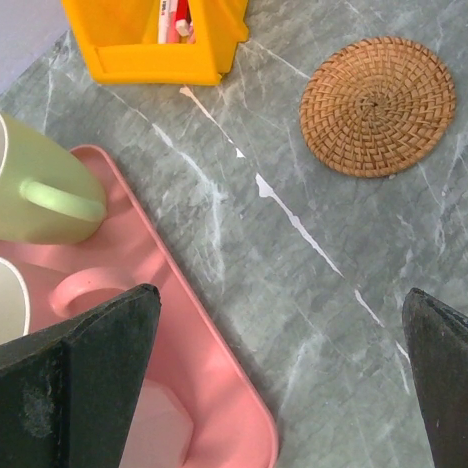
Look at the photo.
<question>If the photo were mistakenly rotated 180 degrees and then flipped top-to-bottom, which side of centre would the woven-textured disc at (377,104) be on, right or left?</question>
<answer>left</answer>
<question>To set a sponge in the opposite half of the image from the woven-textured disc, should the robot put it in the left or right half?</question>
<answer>left</answer>
